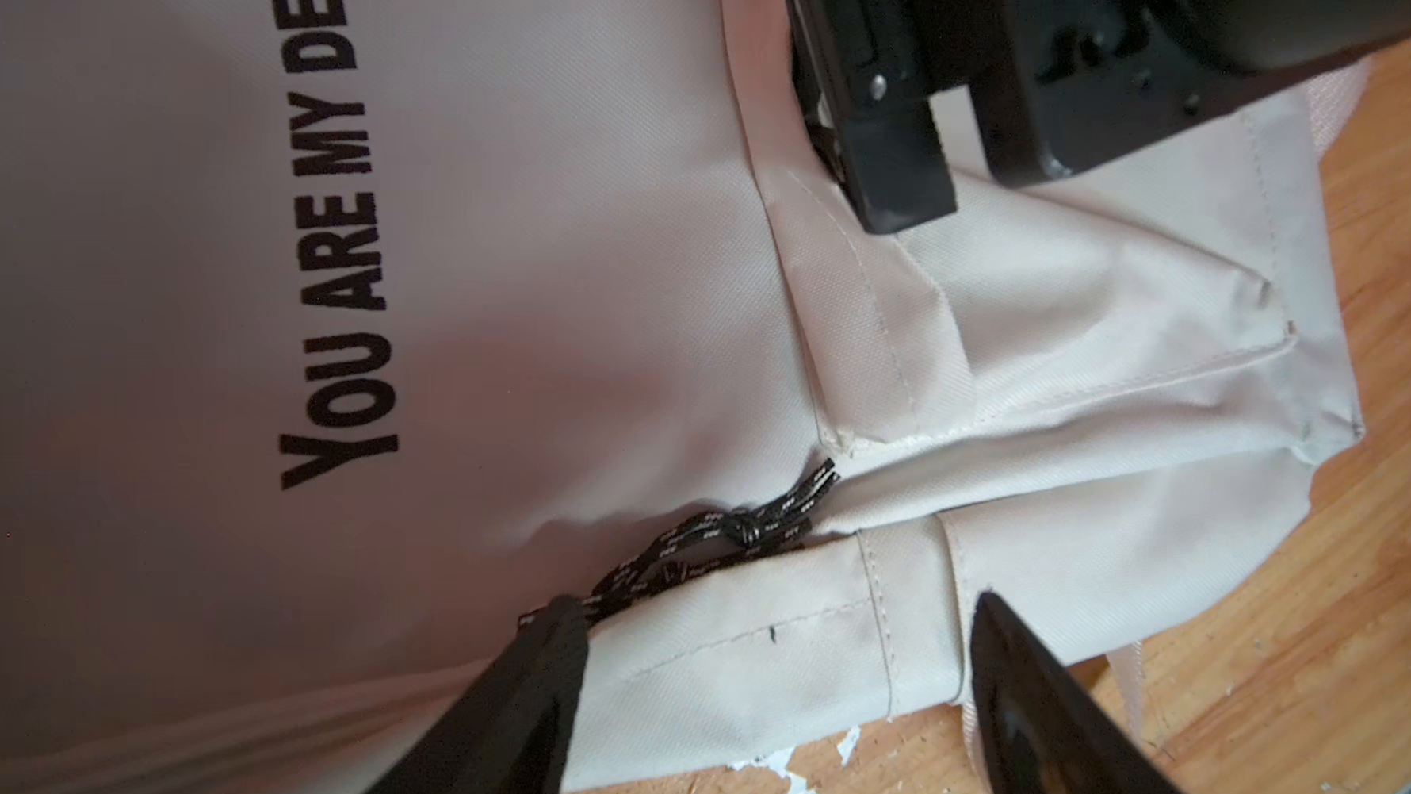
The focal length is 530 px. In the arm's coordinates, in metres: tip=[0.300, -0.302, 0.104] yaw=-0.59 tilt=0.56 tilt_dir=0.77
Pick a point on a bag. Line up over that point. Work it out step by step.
Bag: pixel (425, 318)
Where the gripper would land: (741, 530)
Error right in the image: about -0.086 m
Error up in the image: about 0.054 m
Image right, in the arm's axes = (cos(yaw), sin(yaw)) = (cos(-0.59), sin(-0.59)) = (0.831, -0.556)
Image up, in the arm's axes = (-sin(yaw), cos(yaw)) = (0.556, 0.831)
Move = error right * image right + error up * image up = -0.086 * (0.831, -0.556) + 0.054 * (0.556, 0.831) = (-0.041, 0.093) m
Goal = tip + move = (0.300, -0.302) + (-0.041, 0.093) = (0.259, -0.209) m
Length of the move = sqrt((-0.041)^2 + 0.093^2) = 0.102 m
Lined up before the move (within 0.02 m)? 0.102 >= 0.02, so no
